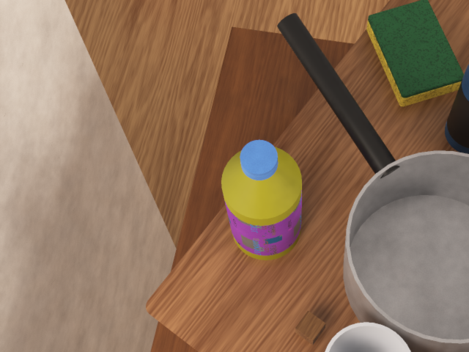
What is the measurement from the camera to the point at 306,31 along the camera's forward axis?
28.82 inches

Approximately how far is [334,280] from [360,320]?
0.05 meters

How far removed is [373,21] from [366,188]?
231 millimetres

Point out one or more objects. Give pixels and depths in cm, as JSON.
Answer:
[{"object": "cube", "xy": [310, 328], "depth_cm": 72.3}]

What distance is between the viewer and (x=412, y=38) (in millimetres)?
830

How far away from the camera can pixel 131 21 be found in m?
2.04

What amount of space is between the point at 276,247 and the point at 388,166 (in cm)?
12.9

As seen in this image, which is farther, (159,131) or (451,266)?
(159,131)

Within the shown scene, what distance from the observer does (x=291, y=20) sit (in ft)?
2.40

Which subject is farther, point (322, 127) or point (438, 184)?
point (322, 127)

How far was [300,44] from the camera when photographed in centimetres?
72.8

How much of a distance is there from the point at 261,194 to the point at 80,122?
18.11 inches

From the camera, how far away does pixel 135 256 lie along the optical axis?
4.701 ft

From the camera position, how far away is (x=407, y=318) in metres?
0.74

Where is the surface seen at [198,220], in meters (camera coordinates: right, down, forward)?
(-0.036, 0.044, 0.795)

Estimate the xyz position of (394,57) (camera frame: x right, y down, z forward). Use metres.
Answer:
(0.165, -0.122, 0.822)

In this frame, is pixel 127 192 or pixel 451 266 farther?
pixel 127 192

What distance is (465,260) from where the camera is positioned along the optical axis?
75.4 centimetres
